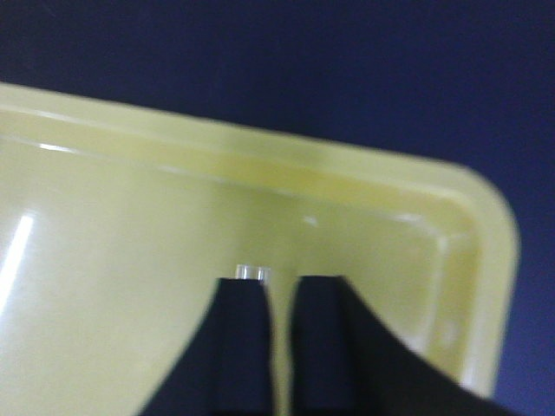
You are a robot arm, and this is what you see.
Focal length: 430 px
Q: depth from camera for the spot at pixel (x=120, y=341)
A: 25.3 centimetres.
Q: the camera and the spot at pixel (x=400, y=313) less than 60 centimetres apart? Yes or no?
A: Yes.
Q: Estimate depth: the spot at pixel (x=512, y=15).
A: 25.6 centimetres.
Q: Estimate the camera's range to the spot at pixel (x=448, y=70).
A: 25.6 centimetres.
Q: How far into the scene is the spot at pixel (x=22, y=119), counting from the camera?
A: 26.2 centimetres.
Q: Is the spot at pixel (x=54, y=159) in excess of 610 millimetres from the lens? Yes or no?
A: No.
